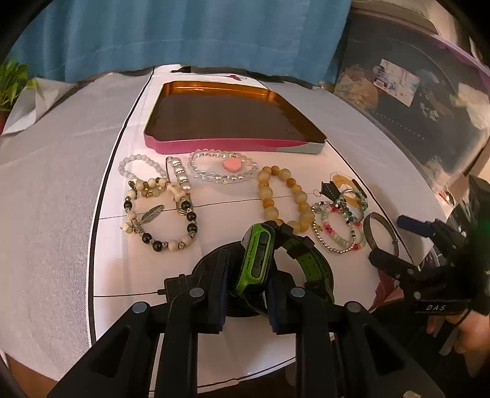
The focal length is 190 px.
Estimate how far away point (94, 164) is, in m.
0.162
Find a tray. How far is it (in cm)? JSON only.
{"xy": [193, 115], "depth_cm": 26.1}
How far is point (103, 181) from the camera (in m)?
0.151
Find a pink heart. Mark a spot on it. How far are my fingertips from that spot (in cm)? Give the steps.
Where the fingertips would meet: pixel (243, 256), depth ≈ 13.1 cm
Pink heart: pixel (232, 165), depth ≈ 19.3 cm
Forward = object depth − fingertip depth = 19.3 − 13.1 = 6.2 cm
Right of the fingertips ≈ -1.2 cm
Down from the fingertips ≈ -7.9 cm
Distance = √(forward² + right² + down²) = √(6.2² + (-1.2)² + (-7.9)²) = 10.1 cm
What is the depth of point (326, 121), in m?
0.367
